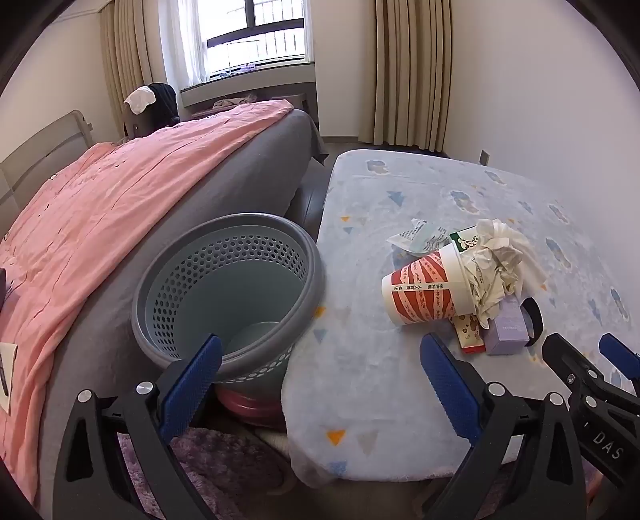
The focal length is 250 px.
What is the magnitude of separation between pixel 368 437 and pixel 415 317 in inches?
4.57

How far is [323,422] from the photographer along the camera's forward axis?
183 mm

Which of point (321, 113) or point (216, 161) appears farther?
point (321, 113)

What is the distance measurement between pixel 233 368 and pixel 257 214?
24.4cm

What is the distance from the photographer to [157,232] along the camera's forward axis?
1.166 ft

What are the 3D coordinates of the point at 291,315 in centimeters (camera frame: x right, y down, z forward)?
(-3.0, 4.2, 23.7)

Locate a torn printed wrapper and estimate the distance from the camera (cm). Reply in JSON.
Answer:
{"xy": [420, 238], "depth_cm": 28.1}

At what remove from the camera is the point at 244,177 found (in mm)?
553

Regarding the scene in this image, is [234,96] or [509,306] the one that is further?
[234,96]

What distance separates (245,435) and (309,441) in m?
0.442

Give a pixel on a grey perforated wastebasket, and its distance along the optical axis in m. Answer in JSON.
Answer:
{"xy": [228, 288], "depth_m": 0.443}

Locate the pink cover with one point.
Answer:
[100,224]

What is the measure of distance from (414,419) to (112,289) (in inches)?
16.42

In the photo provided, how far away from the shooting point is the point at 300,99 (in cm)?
177.5

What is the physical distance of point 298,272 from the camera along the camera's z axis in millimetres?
380

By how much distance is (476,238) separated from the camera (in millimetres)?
230

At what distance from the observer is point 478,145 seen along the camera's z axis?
1126 millimetres

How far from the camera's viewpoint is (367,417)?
0.184 meters

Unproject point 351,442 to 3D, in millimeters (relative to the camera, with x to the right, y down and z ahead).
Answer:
(25, 141, 170)

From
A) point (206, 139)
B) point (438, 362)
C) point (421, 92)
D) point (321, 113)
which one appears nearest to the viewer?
point (438, 362)
